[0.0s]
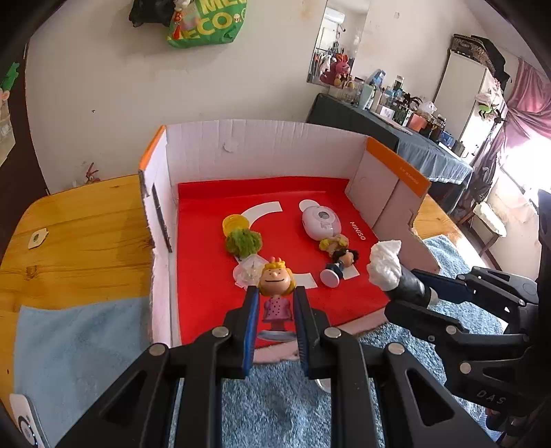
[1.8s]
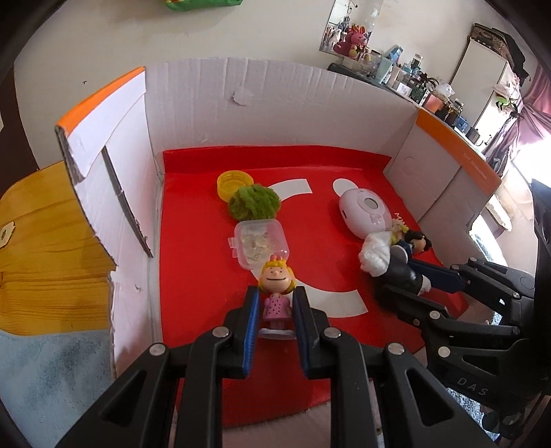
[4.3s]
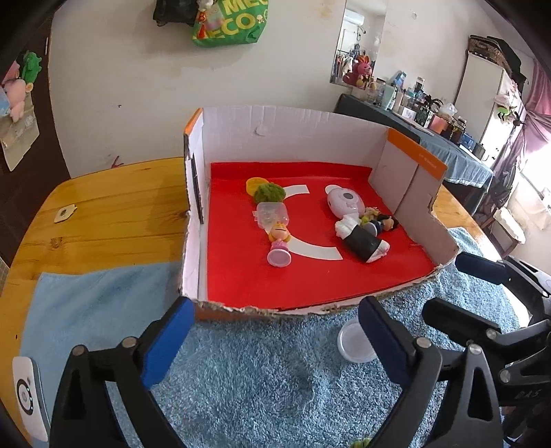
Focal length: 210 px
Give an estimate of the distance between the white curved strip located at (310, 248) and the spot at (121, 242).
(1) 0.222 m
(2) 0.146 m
1
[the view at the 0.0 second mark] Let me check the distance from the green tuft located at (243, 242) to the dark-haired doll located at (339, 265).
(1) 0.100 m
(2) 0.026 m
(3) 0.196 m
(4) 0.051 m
1
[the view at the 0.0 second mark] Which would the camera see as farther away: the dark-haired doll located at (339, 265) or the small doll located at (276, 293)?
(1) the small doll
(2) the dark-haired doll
2
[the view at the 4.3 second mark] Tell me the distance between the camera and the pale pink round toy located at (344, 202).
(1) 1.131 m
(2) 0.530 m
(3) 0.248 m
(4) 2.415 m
3
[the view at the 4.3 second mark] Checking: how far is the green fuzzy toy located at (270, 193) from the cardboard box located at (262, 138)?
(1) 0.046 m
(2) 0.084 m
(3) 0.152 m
2
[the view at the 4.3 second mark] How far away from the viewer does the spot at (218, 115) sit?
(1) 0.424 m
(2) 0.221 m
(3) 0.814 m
2
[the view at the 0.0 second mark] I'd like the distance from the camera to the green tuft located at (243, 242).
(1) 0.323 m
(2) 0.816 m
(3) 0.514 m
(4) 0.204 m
4
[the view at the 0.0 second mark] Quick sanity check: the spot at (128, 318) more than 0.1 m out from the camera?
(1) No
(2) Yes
2
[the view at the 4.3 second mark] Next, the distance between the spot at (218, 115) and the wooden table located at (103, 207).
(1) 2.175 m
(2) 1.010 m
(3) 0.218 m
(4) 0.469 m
3
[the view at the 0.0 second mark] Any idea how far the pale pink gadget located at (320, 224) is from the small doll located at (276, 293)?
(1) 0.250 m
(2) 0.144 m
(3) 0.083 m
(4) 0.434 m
2
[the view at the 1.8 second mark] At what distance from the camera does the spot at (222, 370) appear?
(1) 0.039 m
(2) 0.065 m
2
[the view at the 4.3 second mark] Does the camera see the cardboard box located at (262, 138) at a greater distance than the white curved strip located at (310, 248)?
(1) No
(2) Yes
2
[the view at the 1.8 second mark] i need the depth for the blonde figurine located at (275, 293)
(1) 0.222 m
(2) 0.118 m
2
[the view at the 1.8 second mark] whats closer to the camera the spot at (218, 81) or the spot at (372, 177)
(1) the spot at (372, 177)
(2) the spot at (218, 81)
2
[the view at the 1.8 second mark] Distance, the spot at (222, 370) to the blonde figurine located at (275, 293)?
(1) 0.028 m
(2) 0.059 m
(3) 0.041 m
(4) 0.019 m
2
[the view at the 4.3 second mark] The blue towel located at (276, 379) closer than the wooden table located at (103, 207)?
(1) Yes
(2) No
1
